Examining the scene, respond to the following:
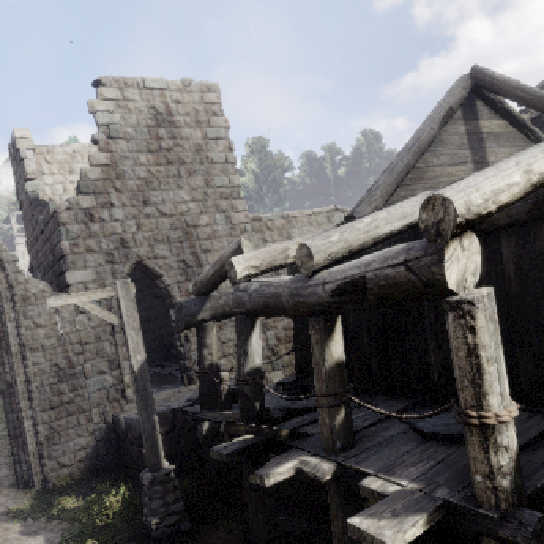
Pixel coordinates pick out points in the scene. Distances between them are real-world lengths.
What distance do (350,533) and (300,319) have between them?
698 cm

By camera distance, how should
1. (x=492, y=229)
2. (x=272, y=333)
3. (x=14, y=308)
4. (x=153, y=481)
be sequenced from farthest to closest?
(x=272, y=333), (x=14, y=308), (x=153, y=481), (x=492, y=229)

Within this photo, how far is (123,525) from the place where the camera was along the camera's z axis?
9.98m

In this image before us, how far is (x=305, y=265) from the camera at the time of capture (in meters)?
6.35

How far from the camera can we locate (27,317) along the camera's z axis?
1302 cm

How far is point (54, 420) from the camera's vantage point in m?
13.0

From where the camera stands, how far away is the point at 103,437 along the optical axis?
13.4 m

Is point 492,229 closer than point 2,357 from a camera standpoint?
Yes

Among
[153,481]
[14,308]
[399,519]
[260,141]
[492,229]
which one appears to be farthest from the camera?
[260,141]

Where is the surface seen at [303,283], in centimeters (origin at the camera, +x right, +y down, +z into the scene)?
(40, 13, 643)

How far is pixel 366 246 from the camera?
6.72 metres

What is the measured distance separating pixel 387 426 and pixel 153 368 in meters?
13.5

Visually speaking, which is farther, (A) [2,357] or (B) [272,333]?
(B) [272,333]

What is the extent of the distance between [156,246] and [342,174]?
5958cm

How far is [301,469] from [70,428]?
9002mm

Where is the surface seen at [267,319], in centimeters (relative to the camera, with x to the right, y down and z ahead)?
(-17, 155, 1675)

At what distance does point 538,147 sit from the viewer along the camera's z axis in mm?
5114

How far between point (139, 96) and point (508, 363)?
13.4 metres

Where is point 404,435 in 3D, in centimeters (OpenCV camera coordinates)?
(163, 202, 629)

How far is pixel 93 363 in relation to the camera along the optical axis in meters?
13.6

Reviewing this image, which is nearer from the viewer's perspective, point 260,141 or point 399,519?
point 399,519

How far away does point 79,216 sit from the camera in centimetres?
1409

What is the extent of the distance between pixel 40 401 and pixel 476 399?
38.3ft
